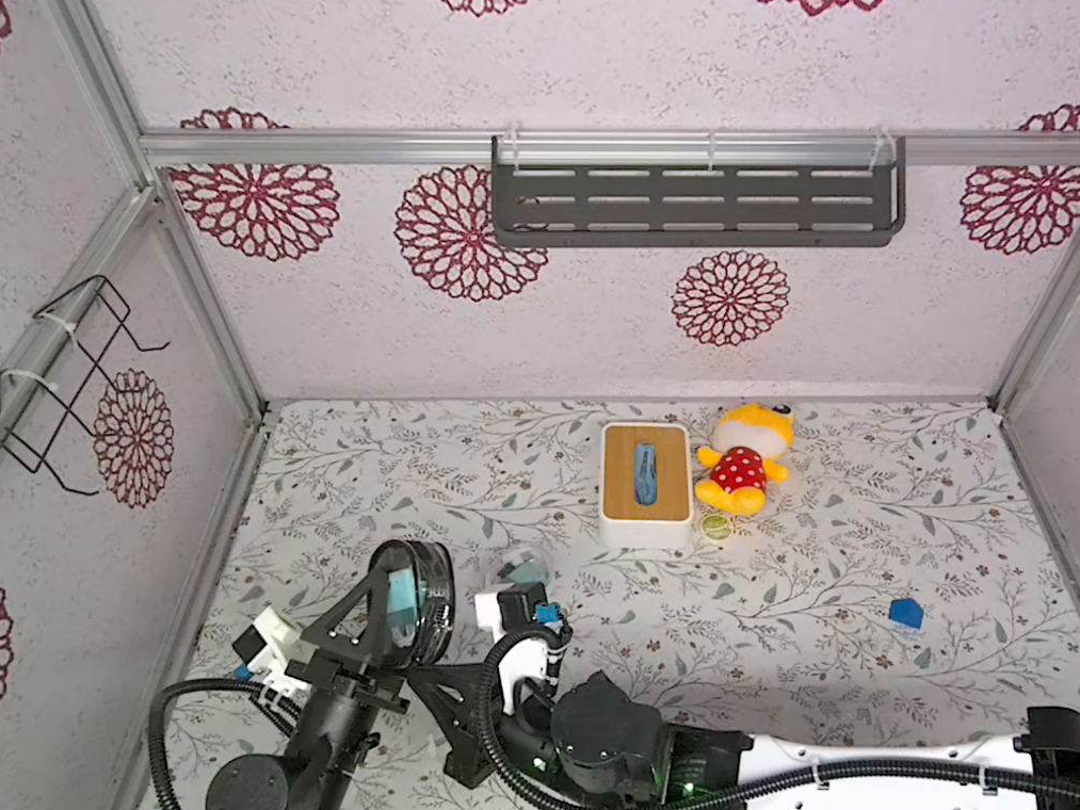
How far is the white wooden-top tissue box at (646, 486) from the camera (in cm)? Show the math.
Endpoints: (599, 486), (694, 486)
Real size ~ 12.8 cm
Apparent size = 694 - 599 = 95 px
Focal length ~ 790 px
Depth = focal length * real size / apparent size = 790 * 12.8 / 95 = 106.4 cm
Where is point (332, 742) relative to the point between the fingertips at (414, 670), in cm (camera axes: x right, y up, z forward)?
-5.6, -4.7, -3.5
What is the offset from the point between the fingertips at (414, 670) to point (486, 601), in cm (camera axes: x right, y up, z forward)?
6.8, 6.6, -6.1
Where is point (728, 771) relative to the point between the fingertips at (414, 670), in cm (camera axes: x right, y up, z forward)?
24.0, -4.1, -11.1
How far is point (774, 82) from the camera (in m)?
0.908
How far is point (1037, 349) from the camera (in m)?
1.177
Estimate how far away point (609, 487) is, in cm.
106.5
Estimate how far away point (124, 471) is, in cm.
95.1
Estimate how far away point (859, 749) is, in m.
0.506
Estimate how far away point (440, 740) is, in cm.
90.1
